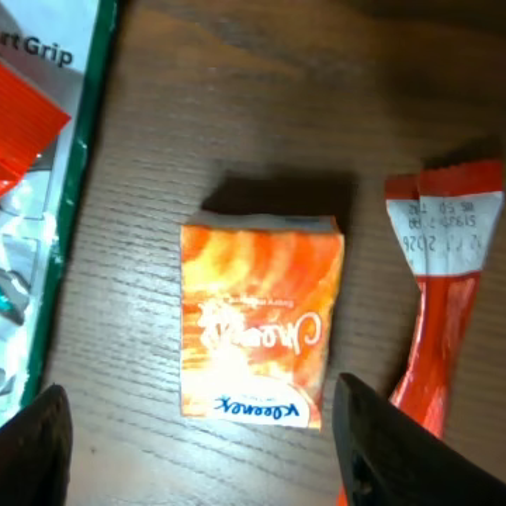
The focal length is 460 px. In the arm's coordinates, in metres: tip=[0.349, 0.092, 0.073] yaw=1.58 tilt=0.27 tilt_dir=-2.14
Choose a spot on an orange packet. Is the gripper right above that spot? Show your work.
Orange packet: pixel (262, 260)
Going straight down, the gripper lands at: (231, 312)
Error right in the image ≈ 0.009 m
Error up in the image ≈ 0.018 m
Image right, in the arm's axes = (cos(yaw), sin(yaw)) = (cos(1.58), sin(1.58)) = (-0.009, 1.000)
Image up, in the arm's axes = (-sin(yaw), cos(yaw)) = (-1.000, -0.009)
Move = error right × image right + error up × image up = 0.009 × (-0.009, 1.000) + 0.018 × (-1.000, -0.009) = (-0.018, 0.009) m
New position = tip + move = (0.349, 0.092) + (-0.018, 0.009) = (0.331, 0.101) m
Distance to move = √((-0.018)² + 0.009²) = 0.02012 m
Lined up (within 0.02 m)? 0.02012 ≥ 0.02, so no
